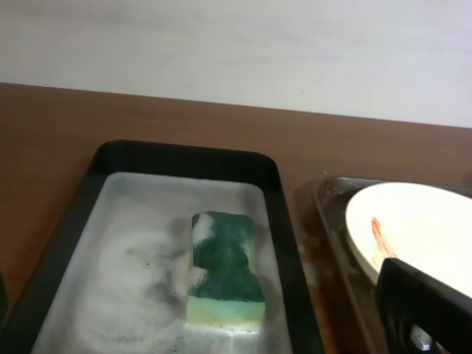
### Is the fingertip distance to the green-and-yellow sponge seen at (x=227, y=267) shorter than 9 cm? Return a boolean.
false

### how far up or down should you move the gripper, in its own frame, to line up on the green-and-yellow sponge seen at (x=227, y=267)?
12.9 cm down

